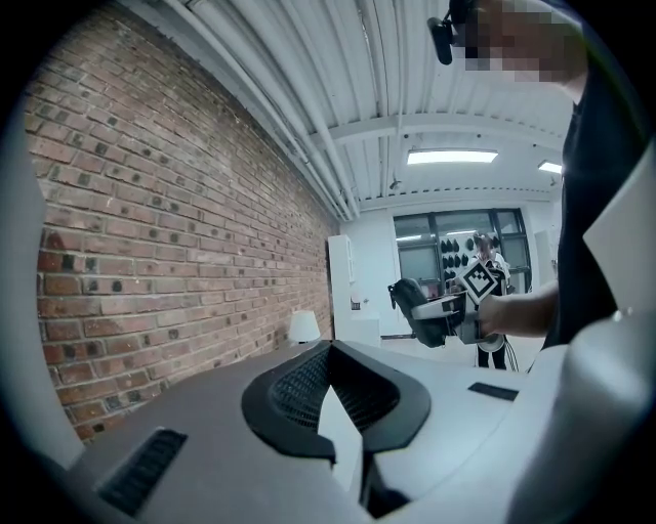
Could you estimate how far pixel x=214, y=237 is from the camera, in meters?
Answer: ~0.627 meters
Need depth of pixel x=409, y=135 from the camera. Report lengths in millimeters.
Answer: ~1489 millimeters
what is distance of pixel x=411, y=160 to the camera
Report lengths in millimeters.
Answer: ~1482 millimeters
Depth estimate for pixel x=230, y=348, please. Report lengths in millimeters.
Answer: ~618 millimeters
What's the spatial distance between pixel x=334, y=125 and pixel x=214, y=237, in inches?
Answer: ~68.9 inches
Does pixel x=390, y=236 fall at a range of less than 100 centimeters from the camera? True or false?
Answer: false
